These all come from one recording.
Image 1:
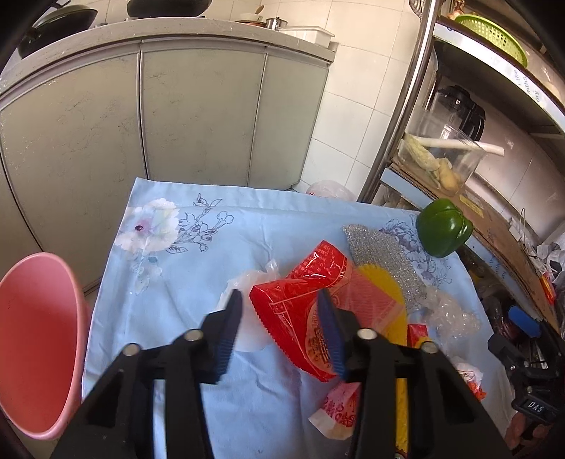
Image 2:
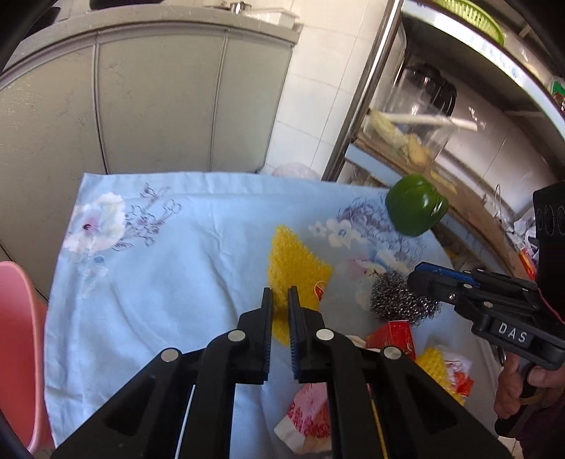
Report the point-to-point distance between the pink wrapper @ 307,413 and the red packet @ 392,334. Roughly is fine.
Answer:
9 cm.
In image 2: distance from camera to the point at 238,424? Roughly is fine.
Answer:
11 cm.
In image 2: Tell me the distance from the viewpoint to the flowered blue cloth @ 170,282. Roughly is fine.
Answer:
17 cm.
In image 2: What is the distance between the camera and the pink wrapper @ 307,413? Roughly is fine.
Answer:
10 cm.
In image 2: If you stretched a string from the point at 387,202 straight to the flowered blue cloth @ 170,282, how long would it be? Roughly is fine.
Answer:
32 cm.
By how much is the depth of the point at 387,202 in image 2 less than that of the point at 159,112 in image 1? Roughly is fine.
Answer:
12 cm.
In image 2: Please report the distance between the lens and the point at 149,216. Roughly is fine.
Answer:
20 cm.
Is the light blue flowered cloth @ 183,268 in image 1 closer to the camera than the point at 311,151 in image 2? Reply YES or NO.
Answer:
YES.
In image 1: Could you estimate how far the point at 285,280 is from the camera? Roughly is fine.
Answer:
14 cm.
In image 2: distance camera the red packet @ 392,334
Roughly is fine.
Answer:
14 cm.
